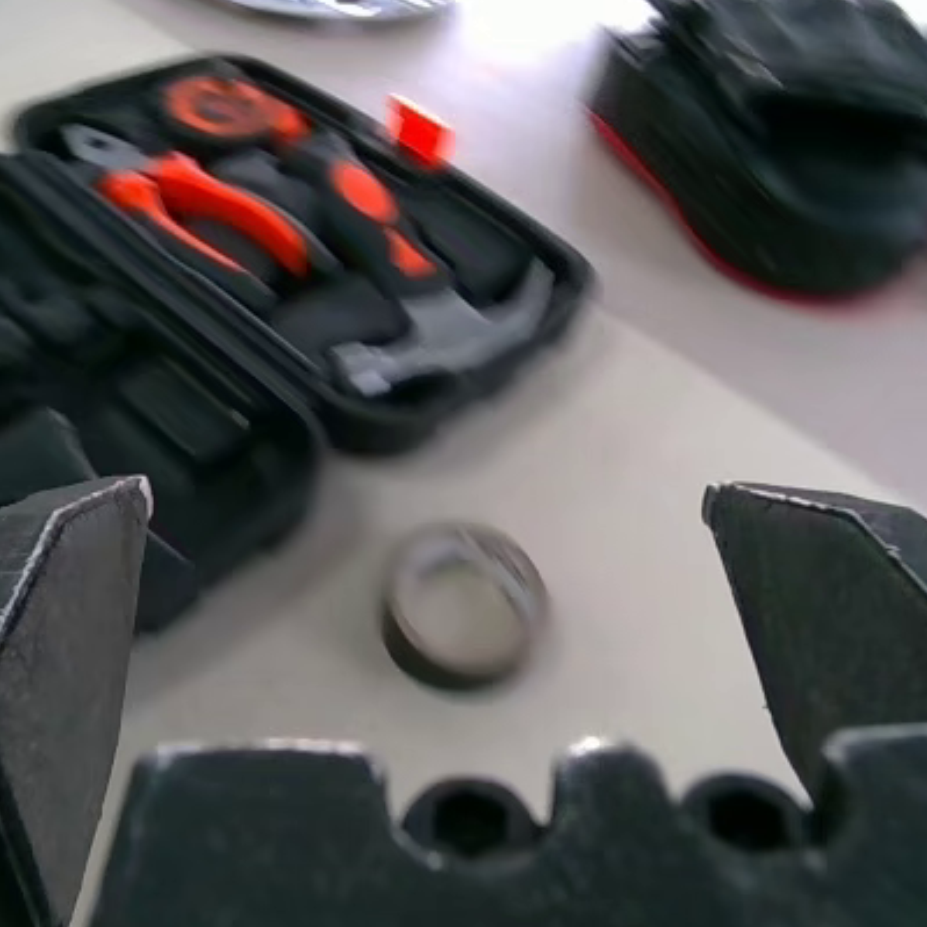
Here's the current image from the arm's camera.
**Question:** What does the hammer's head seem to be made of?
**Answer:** It seems to be made of metal.

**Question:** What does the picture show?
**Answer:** A gripper's view of a pale tabletop with a small ring-shaped roll, an open tool kit and a black item with red trim.

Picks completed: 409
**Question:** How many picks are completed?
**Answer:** 409 picks

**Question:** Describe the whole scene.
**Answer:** An open black tool case holding orange and black tools, including pliers and a hammer, lies on a pale surface. A ring-shaped roll sits near it, between two dark gripper jaws. A black object with red trim is at the upper right.

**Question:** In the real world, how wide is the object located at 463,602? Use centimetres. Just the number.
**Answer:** 4.9

